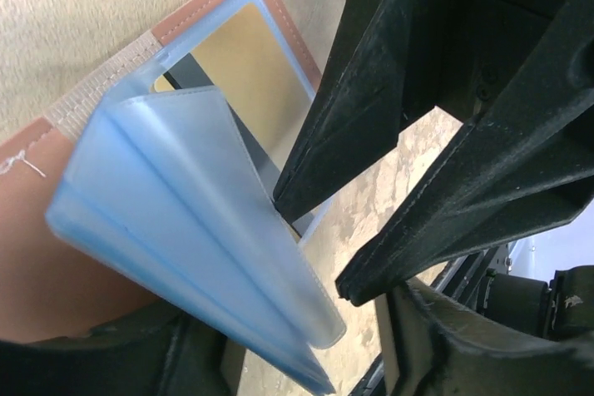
The lateral move that lines the hand up with the brown cover near (26, 275) is 7.6 cm left.
The brown cover near (26, 275) has a depth from the camera of 9.7 cm.
